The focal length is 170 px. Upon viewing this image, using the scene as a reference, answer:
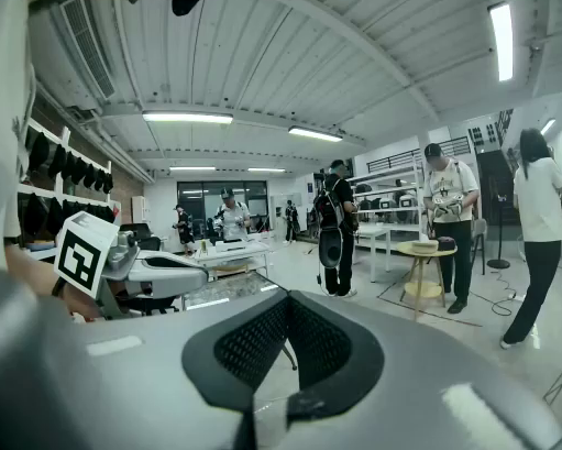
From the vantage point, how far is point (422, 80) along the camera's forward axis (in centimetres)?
115.2

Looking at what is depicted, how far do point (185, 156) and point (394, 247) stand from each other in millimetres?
5279

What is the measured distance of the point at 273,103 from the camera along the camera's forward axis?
2.190 meters

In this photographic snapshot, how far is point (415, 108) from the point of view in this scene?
6.455 feet

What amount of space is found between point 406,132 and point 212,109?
376.7cm

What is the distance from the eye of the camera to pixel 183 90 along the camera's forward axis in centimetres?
161.6

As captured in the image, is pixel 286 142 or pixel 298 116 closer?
pixel 298 116

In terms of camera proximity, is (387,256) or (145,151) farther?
(145,151)

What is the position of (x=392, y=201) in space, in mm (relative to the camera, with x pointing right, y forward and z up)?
(2261, 2944, 436)

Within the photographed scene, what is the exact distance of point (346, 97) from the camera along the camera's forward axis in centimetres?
198.5

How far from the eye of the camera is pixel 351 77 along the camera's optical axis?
60.92 inches

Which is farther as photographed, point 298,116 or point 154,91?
point 298,116

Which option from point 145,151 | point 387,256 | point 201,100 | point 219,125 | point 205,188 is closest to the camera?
point 201,100

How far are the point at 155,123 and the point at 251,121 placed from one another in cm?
175.5

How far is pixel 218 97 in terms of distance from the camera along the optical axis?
6.214 feet

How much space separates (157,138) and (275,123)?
2475mm

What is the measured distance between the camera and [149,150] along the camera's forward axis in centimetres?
315.6

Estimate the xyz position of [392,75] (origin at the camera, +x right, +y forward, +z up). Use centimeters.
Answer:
(142.5, 136.4, 190.1)

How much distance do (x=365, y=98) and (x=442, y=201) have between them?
194.1cm

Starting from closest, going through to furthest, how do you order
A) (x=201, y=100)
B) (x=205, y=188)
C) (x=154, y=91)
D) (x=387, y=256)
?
(x=154, y=91), (x=201, y=100), (x=387, y=256), (x=205, y=188)

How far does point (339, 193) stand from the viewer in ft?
5.608

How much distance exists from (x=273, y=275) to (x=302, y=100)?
2980 millimetres

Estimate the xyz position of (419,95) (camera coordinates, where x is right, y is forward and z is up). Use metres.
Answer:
(1.875, 1.406, 1.720)
